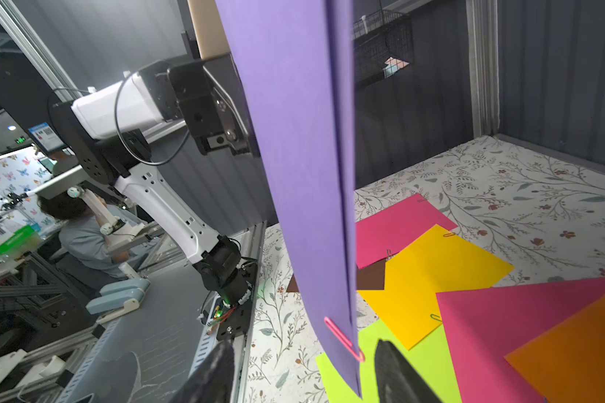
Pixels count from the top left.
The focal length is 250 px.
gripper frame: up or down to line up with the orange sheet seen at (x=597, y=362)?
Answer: Down.
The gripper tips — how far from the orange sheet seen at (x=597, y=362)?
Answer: 36.0 cm.
